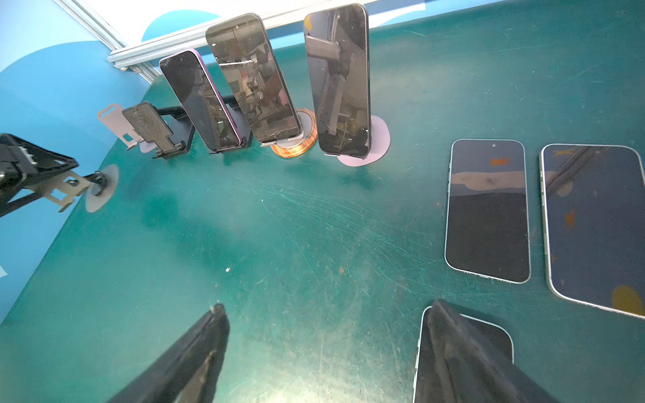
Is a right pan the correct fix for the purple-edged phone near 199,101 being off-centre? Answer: no
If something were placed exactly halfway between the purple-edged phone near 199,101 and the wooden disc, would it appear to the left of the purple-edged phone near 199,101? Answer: no
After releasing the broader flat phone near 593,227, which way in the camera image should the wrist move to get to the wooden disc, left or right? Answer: left
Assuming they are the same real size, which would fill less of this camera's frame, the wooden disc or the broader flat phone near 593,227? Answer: the wooden disc
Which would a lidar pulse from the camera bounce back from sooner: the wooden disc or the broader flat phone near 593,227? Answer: the broader flat phone
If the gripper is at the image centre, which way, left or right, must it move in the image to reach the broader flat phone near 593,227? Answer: right
